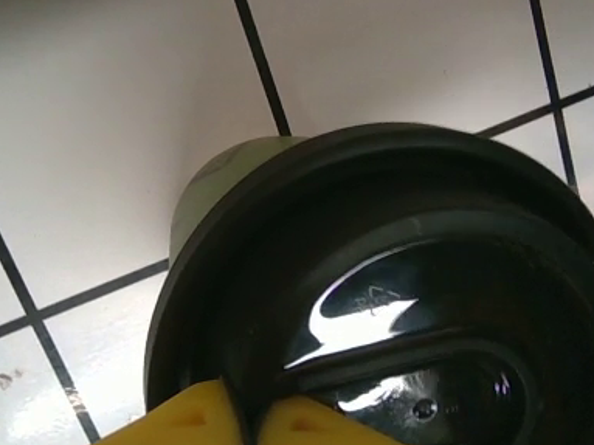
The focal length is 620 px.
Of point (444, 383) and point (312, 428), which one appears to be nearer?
point (312, 428)

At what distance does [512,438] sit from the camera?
11.0cm

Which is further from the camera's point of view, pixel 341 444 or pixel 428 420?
pixel 428 420

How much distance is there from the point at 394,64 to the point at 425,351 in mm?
137

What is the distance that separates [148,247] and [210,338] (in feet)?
0.36

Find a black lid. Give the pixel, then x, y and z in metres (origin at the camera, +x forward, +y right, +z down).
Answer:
(400, 320), at (0.095, 0.015, 0.015)

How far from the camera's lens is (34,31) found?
0.576 ft

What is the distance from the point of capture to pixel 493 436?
4.34 inches

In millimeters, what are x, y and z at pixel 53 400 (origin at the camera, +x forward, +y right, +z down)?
(206, -84, 61)

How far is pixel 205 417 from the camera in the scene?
0.08 m

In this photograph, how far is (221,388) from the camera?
0.09 meters

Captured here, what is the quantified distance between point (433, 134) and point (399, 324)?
0.03 m

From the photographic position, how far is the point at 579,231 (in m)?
0.11

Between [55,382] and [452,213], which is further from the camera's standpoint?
[55,382]

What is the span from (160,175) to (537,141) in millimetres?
139

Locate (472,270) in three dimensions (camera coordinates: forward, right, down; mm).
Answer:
(96, 26, 7)

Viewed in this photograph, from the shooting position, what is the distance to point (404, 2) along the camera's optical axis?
20.6 centimetres

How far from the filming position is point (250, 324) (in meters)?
0.09
